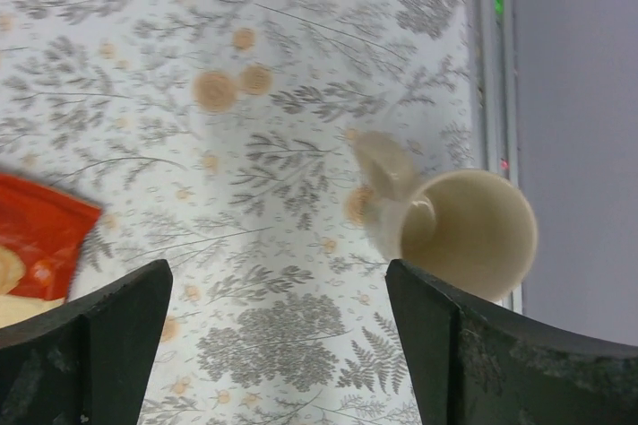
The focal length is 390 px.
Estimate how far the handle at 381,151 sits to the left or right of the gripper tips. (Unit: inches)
About 3.8 in to the right, I think.
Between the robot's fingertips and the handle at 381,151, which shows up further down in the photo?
The robot's fingertips are further down in the photo.
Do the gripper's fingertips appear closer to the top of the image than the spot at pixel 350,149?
No.
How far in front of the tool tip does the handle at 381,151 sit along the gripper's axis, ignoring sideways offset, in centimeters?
20.4 cm ahead.
